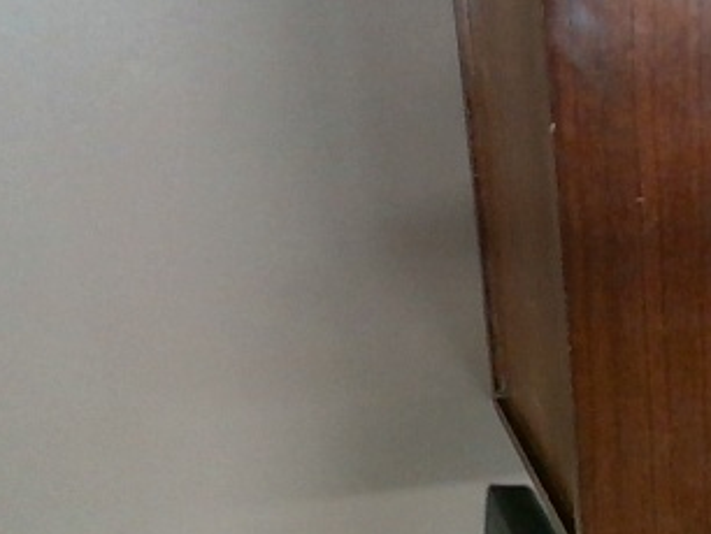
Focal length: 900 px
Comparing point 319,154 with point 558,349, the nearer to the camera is point 558,349.
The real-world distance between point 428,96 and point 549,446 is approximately 241 mm.
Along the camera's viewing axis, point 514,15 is 438 mm out.
